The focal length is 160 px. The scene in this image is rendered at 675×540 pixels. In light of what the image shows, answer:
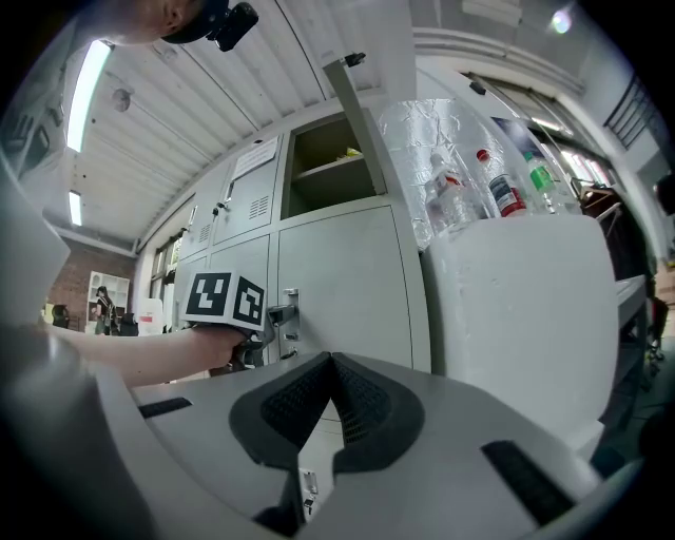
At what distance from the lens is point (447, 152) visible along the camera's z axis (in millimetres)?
350

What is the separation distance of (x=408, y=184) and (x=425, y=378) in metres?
0.46

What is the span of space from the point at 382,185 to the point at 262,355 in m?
0.38

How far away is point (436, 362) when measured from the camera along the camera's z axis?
9.26 inches

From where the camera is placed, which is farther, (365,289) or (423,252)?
(423,252)

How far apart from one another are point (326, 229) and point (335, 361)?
0.28 m

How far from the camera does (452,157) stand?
34.2 cm

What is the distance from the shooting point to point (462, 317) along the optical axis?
179 mm

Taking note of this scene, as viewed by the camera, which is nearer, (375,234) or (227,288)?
(227,288)

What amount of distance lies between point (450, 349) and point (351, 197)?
0.56m

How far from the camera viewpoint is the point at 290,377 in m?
0.07

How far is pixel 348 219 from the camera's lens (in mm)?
319

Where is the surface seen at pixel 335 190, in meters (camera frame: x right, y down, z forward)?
(0.011, -0.303, 0.525)

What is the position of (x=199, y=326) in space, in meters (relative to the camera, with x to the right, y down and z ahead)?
(-0.163, 0.063, 0.157)

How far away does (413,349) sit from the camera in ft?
0.77

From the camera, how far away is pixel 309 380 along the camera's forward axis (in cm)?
8.1

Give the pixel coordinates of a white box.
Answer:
[526,315]

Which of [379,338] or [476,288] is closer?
[476,288]
